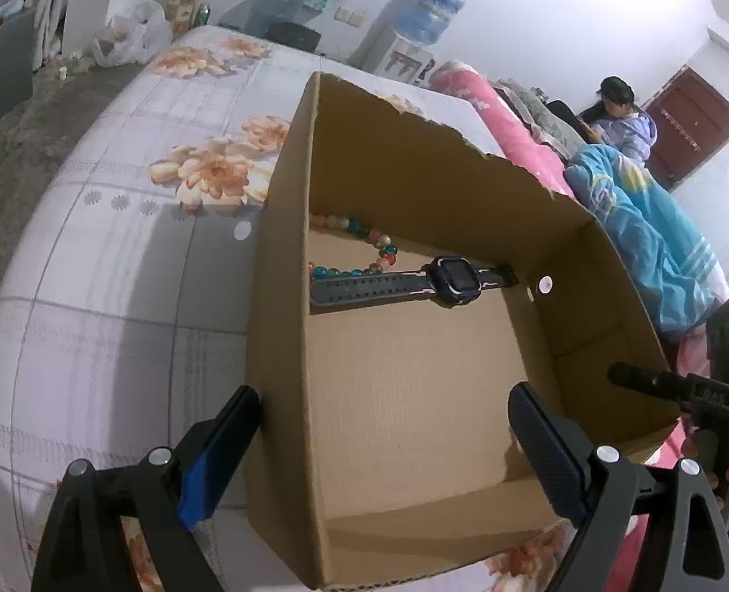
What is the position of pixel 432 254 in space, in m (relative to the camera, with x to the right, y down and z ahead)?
(0.061, -0.038, 0.291)

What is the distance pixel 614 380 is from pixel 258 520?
0.253 metres

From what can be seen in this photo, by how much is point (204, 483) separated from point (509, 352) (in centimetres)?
27.0

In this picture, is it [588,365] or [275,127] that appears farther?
[275,127]

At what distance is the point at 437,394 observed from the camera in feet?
0.726

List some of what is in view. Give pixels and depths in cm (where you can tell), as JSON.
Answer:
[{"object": "floral tablecloth", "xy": [114, 290], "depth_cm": 15.5}, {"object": "cardboard box", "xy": [409, 398], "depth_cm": 21.0}, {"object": "watch", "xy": [451, 282], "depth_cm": 26.5}, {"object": "bead bracelet", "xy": [371, 246]}]

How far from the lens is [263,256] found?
7.00 inches

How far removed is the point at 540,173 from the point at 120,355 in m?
0.649

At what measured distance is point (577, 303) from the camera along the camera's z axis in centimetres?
28.2

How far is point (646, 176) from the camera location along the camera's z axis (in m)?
0.614

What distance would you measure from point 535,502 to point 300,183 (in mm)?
192

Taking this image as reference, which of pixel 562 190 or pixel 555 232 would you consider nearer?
pixel 555 232

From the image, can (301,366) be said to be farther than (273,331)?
No

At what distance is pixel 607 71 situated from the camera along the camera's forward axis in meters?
1.571

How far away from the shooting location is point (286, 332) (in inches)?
3.87

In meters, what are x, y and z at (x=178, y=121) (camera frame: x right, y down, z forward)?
(-0.177, -0.162, 0.242)

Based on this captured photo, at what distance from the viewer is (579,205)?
259 mm

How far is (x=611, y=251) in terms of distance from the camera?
25.4cm
